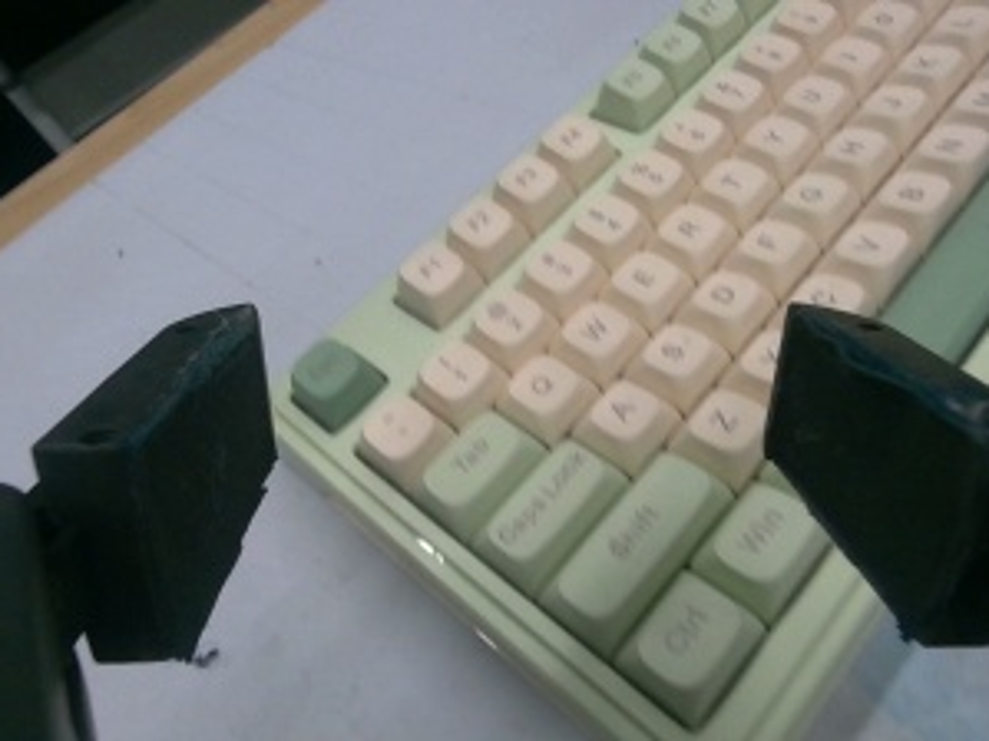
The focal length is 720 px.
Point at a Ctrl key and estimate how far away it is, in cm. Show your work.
Pixel: (696, 640)
Edge pixels: (653, 697), (727, 599)
Size in the image = √((727 − 653)² + (697 − 599)²) = 123 px
Physical size ≈ 2.1 cm
Depth = focal length × physical size / size in the image = 720 × 2.1 / 123 = 12.3 cm
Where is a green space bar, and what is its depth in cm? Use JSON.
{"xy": [980, 256], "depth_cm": 15.2}
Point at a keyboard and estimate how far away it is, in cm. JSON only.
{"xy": [898, 160], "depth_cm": 17.9}
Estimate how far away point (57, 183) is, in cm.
39.3
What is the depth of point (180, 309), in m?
0.271
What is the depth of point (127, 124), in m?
0.418
